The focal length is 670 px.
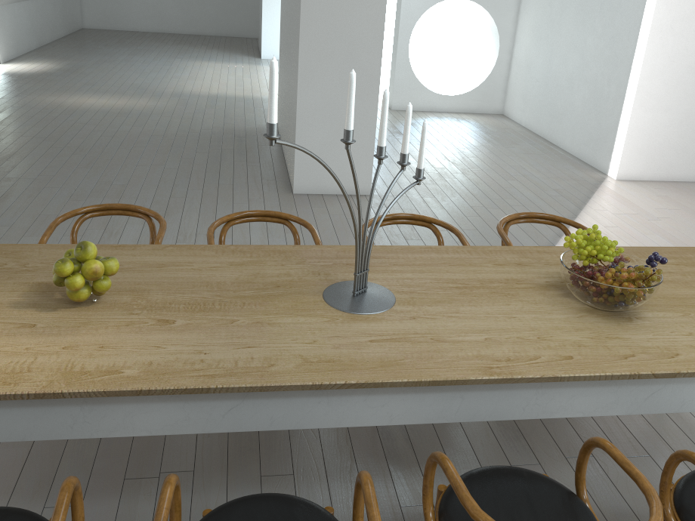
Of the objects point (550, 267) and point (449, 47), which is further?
point (449, 47)

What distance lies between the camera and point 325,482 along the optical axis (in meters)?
2.69

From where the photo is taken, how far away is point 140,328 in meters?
2.13

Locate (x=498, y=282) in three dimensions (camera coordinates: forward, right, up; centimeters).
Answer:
(263, 59, -8)

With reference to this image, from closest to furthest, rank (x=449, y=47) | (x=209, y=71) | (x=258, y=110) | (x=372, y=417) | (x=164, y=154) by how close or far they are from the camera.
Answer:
(x=372, y=417) → (x=164, y=154) → (x=258, y=110) → (x=209, y=71) → (x=449, y=47)

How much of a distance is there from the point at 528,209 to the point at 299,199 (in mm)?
2058

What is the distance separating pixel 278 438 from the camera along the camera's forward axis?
292 cm

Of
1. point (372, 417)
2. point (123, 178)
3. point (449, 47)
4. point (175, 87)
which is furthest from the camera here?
point (449, 47)

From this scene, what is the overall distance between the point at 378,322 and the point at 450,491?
0.57 metres

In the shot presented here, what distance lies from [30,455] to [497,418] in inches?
73.3

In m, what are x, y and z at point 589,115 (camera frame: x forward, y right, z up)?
(7.65, 2.79, 1.68)

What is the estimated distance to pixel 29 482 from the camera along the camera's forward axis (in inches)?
102

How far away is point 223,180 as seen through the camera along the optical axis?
6.19 m

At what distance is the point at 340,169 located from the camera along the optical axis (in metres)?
5.94

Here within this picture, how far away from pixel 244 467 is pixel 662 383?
5.26 feet

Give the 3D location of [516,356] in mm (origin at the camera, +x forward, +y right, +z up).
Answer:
(2122, 534, -304)

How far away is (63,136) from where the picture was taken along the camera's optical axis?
7.22m

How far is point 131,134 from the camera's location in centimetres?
750

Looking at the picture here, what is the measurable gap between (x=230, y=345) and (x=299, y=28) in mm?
3987

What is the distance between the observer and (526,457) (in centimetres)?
291

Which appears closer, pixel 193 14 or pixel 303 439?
pixel 303 439

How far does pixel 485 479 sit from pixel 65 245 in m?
1.81

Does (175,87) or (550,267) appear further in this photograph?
(175,87)
